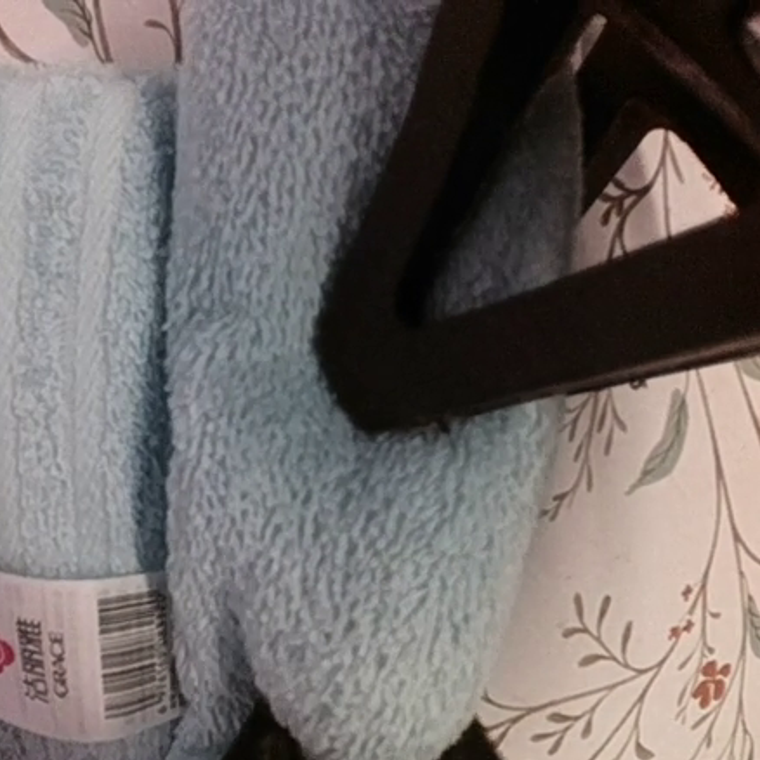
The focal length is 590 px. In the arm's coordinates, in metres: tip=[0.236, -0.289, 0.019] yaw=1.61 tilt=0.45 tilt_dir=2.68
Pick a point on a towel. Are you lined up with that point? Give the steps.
Towel: pixel (11, 224)
Where the gripper would land: (361, 708)
Gap right in the picture ≈ -0.053 m
Gap up in the picture ≈ 0.080 m
Picture right, in the arm's axes = (cos(yaw), sin(yaw)) = (cos(1.61), sin(1.61)) = (-0.039, 0.999)
Picture up, in the arm's axes = (-sin(yaw), cos(yaw)) = (-0.999, -0.039)
Move = gap right × picture right + gap up × picture up = -0.053 × (-0.039, 0.999) + 0.080 × (-0.999, -0.039) = (-0.078, -0.056) m
Target = tip + move = (0.236, -0.289) + (-0.078, -0.056) = (0.158, -0.345) m
Length of the move = √((-0.078)² + (-0.056)²) = 0.096 m
Lined up (within 0.02 m)? 0.096 ≥ 0.02, so no
